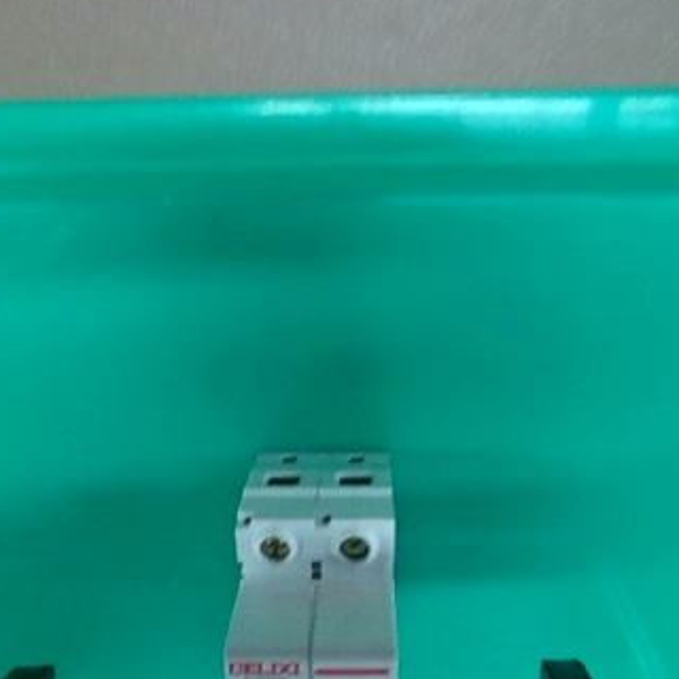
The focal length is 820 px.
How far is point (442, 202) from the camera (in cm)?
19.9
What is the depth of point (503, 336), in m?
0.209
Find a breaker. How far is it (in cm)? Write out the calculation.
Location: (317, 663)
Endpoints: (228, 646), (397, 646)
Size in the image = 397 - 228 = 169 px
Actual size ≈ 3.4 cm
Distance from the camera = focal length · actual size / size in the image = 820 · 3.4 / 169 = 16.5 cm
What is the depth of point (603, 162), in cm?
17.4
